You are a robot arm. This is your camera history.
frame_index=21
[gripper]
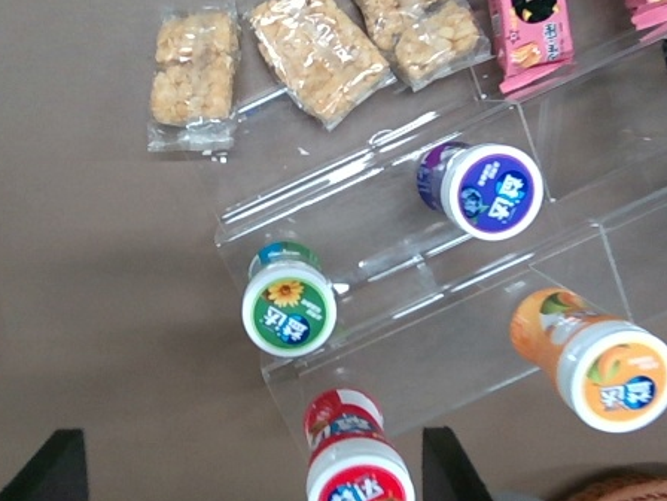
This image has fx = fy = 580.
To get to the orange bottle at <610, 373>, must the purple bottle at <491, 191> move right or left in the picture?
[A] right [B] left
[A]

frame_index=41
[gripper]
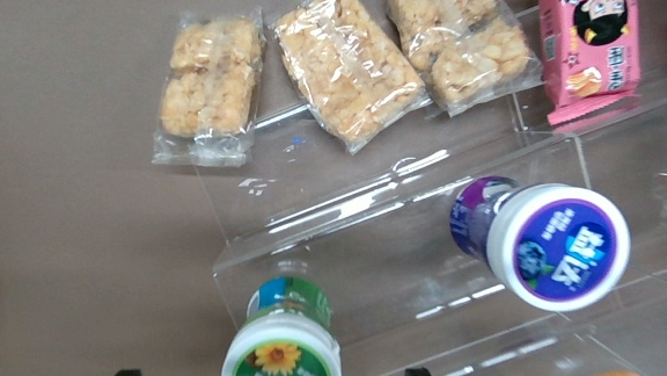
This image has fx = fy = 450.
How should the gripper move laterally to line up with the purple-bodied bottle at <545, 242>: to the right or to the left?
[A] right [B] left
[A]

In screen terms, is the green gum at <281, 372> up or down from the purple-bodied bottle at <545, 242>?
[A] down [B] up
[A]

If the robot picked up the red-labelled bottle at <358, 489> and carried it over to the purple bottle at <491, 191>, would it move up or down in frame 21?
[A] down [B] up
[B]

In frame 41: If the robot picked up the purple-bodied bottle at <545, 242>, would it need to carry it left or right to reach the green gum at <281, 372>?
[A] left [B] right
[A]

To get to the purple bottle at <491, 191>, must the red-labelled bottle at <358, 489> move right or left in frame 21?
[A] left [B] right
[B]

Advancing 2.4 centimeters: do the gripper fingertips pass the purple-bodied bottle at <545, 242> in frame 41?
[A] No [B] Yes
[A]

